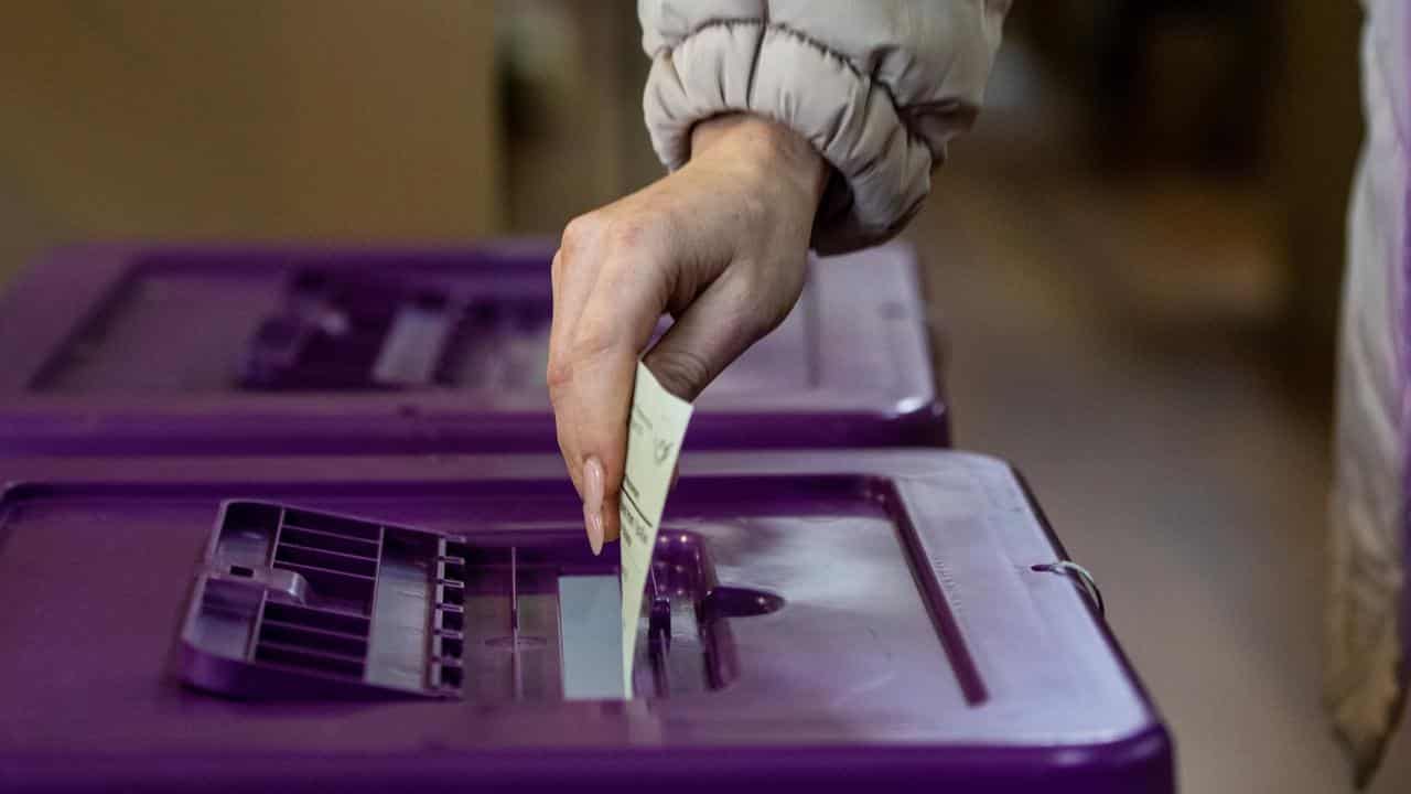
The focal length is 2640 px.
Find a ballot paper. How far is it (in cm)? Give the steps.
Position in the image: (646, 492)
Edge pixels: (626, 695), (655, 376)
Size in pixels = sqrt((655 - 626)^2 + (695 - 376)^2) = 320 px
Physical size ≈ 14.5 cm
Depth = focal length * physical size / size in pixels = 2640 * 14.5 / 320 = 119.6 cm
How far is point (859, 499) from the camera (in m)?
1.495
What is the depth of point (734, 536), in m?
1.437
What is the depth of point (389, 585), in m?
1.368
